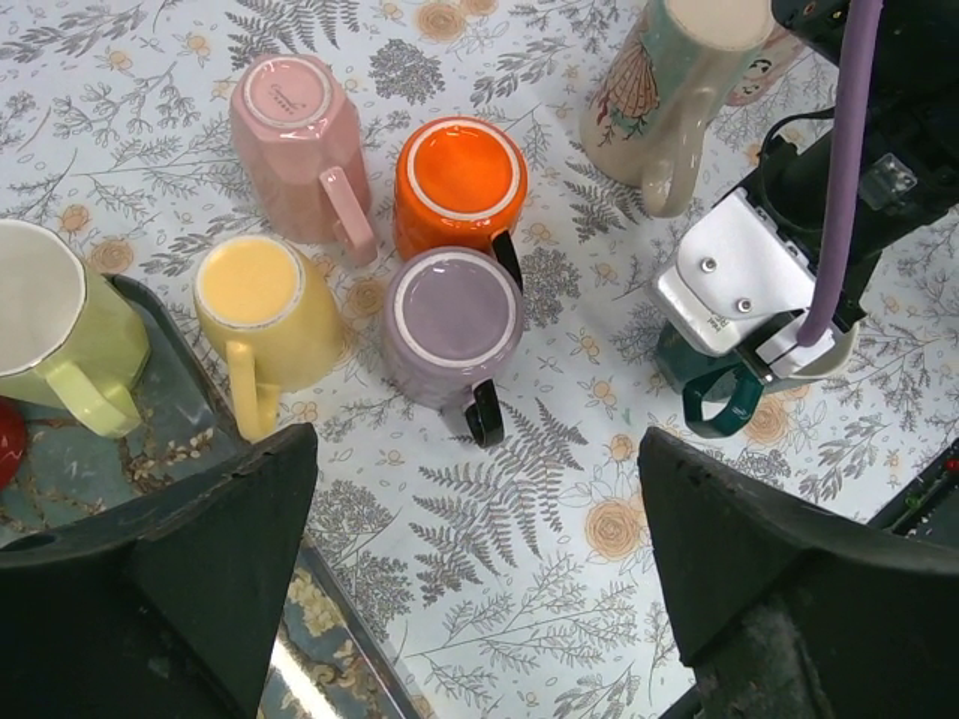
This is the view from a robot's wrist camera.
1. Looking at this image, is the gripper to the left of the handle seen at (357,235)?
no
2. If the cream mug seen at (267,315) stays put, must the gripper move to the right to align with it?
no
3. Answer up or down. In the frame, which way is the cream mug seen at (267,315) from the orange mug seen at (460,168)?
down
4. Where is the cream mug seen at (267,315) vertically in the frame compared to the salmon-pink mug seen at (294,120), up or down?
down
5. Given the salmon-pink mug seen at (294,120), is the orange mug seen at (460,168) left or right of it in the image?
right
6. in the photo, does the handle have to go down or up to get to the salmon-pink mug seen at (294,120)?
up
